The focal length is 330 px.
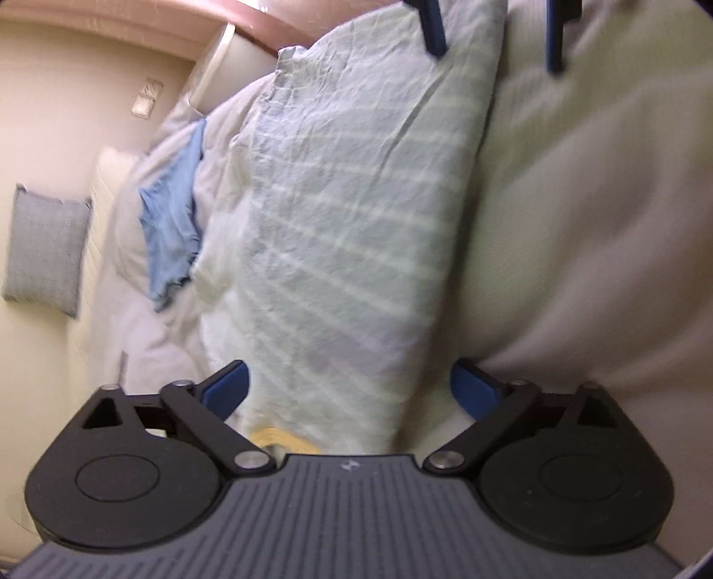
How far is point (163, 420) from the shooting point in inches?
3.15

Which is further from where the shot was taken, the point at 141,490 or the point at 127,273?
the point at 127,273

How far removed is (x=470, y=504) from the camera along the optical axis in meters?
0.045

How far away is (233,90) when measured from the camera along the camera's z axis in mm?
810

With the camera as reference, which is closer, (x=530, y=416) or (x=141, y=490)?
(x=141, y=490)

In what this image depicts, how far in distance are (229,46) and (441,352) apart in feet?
3.503

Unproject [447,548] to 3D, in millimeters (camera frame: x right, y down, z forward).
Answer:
(14, 39, 36)

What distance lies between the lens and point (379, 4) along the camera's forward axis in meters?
0.673

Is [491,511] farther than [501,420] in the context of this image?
No

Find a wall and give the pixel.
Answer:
(67, 89)

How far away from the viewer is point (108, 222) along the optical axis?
33.79 inches

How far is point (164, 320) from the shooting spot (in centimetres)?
43.7

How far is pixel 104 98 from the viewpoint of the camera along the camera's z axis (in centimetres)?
87.5

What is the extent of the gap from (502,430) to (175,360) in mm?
432

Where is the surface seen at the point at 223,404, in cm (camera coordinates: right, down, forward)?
(-4.6, 4.2, 10.6)

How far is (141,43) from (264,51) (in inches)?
24.01

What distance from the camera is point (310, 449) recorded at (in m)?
0.176

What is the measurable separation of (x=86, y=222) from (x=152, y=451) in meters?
1.216
